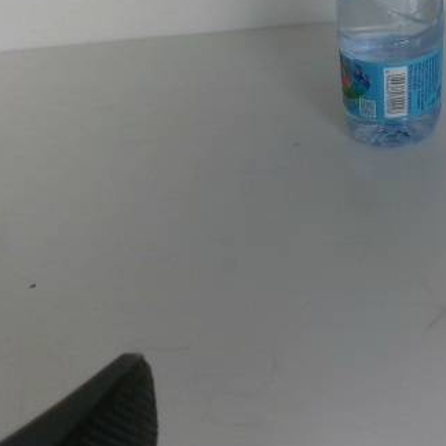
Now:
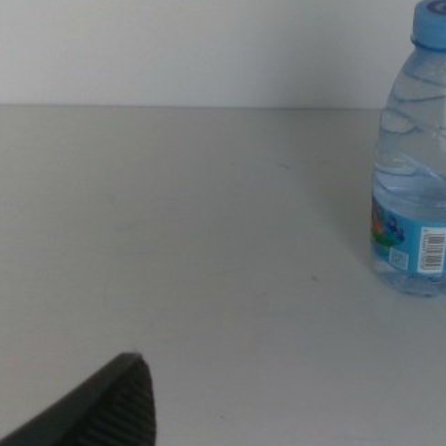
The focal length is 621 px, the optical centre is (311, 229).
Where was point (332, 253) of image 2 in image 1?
[312, 127]
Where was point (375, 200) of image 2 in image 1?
[341, 55]
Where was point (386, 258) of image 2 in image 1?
[356, 111]
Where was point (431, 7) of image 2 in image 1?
out of view
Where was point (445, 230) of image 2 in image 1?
[404, 69]
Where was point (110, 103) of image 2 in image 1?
[101, 40]
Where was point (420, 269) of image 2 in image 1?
[387, 114]
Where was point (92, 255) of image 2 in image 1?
[99, 148]
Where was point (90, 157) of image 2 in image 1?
[87, 80]
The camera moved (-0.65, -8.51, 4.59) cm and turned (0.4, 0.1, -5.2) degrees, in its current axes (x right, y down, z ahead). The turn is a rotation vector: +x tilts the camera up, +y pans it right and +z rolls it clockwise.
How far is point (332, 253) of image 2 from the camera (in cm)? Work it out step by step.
Same point in image 1: (312, 127)
Lens distortion: small
Without the rotation = (312, 127) rotated by (-0.4, -0.1, 5.2) degrees = (320, 132)
Parallax in y = 132 - 253 = -121 px
Pixels from centre = 132 - 229 = -97 px
Depth = (focal length * move down - pixels from centre * move ahead) / parallax = (621 * (-8.51) - (-97) * 4.59) / (-121) = (-5284.71 - (-445.23)) / (-121) = -4839.48 / (-121) = 40.0 cm
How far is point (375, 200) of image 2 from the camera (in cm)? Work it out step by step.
Same point in image 1: (341, 55)
Lens distortion: small
Without the rotation = (341, 55) rotated by (-0.4, -0.1, 5.2) degrees = (355, 63)
Parallax in y = 63 - 200 = -137 px
Pixels from centre = 63 - 229 = -166 px
Depth = (focal length * move down - pixels from centre * move ahead) / parallax = (621 * (-8.51) - (-166) * 4.59) / (-137) = (-5284.71 - (-761.94)) / (-137) = -4522.77 / (-137) = 33.0 cm
